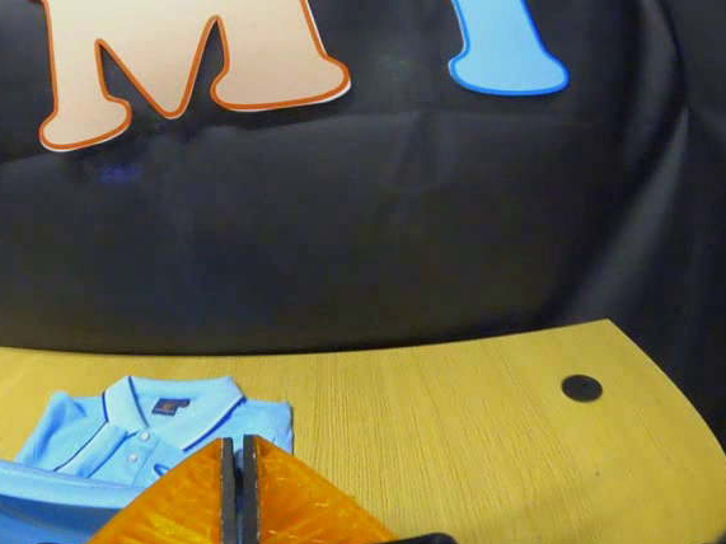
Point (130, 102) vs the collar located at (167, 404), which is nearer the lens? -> The nearer one is point (130, 102).
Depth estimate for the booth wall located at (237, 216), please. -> That's 420mm.
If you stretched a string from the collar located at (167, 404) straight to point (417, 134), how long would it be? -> About 443mm apart.
